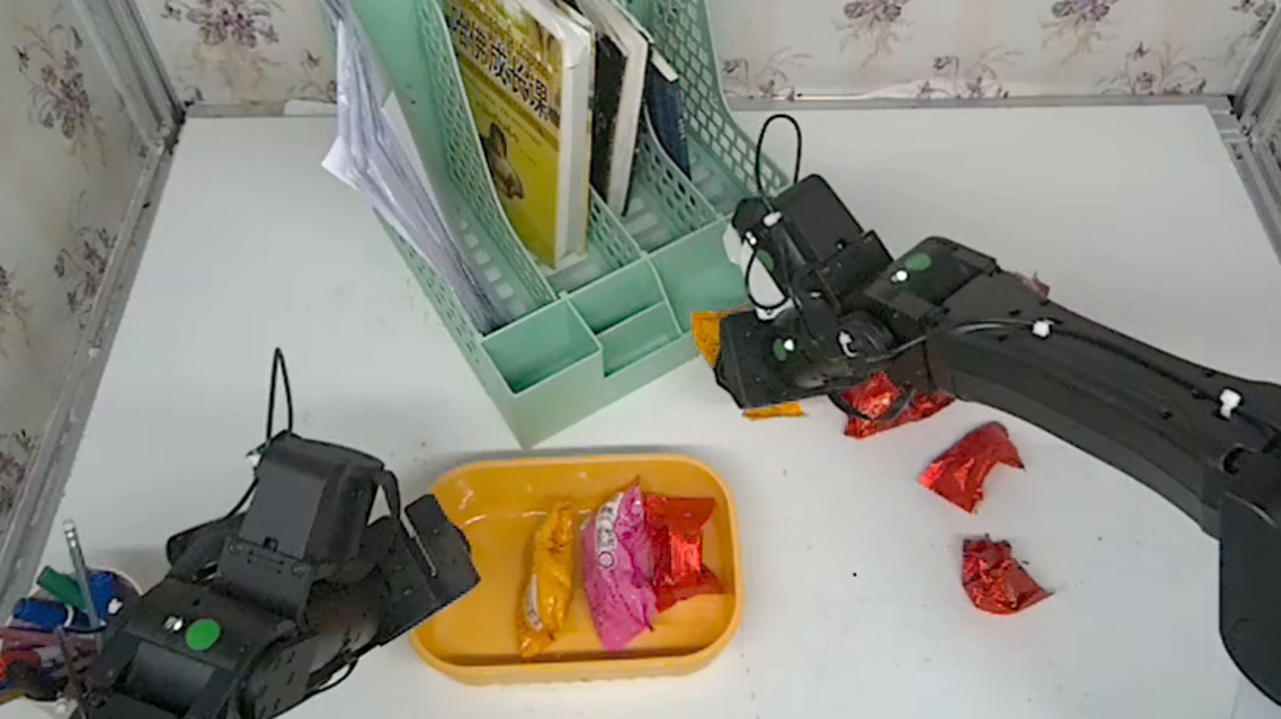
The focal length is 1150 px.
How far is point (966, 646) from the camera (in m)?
0.881
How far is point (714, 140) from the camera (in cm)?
116.5
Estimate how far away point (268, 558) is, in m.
0.588
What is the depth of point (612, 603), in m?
0.843
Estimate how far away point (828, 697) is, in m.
0.846
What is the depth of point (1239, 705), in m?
0.575
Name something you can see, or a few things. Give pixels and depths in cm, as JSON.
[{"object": "black white book", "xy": [618, 46], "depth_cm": 98.3}, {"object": "dark blue book", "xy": [668, 121], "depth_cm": 105.8}, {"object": "yellow cover book", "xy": [529, 60], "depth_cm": 94.6}, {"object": "white paper stack", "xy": [367, 149], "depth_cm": 79.6}]
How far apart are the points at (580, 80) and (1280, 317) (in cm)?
70.4
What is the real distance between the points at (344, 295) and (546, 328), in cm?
23.5
